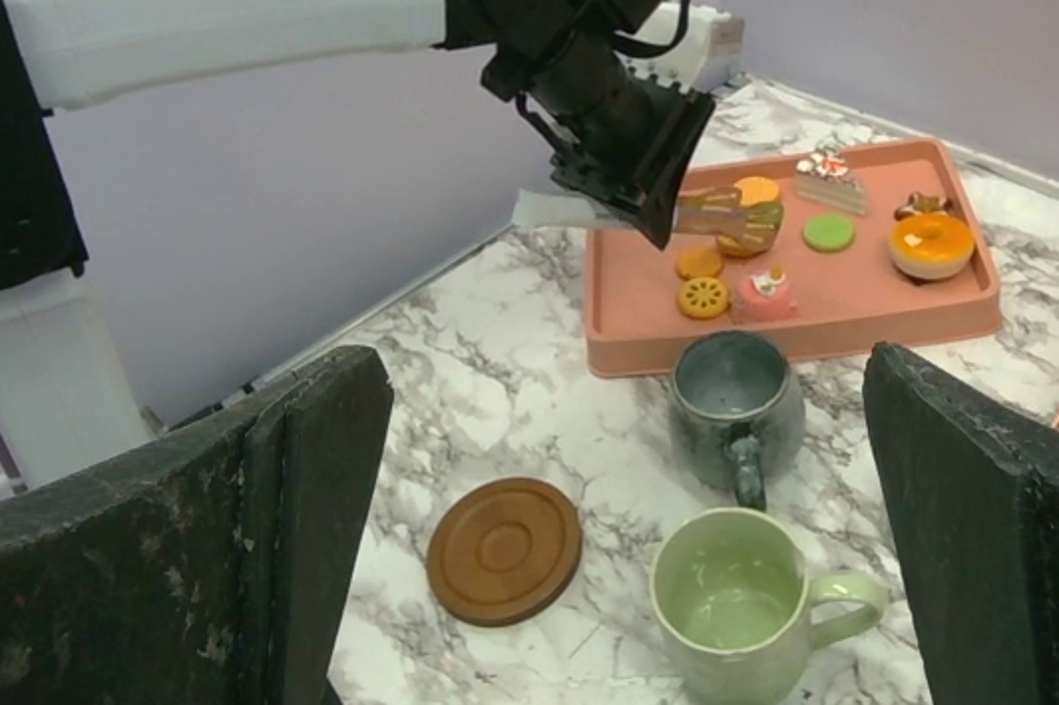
Was the camera aimed too far right to have the yellow cookie at (701, 297) centred? No.
Is the pale green mug at (737, 596) closer to the image's left edge than to its right edge? No.
If objects were handed over in order from the top of the image to the bottom, which of the yellow cookie at (701, 297) or the pale green mug at (737, 596) would be handed over last? The pale green mug.
Would turning the camera right reduce the error in centring the yellow cookie at (701, 297)? Yes.
